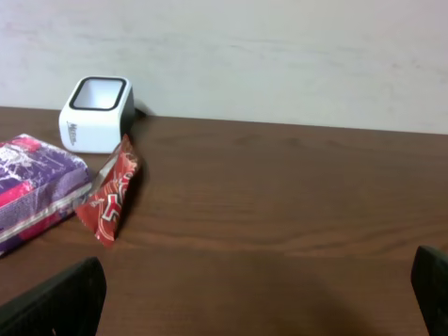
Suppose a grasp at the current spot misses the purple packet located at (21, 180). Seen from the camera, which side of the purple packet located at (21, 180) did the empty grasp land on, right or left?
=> right
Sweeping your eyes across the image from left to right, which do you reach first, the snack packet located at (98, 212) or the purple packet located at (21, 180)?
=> the purple packet
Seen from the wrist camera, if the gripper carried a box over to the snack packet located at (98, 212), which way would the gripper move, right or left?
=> left
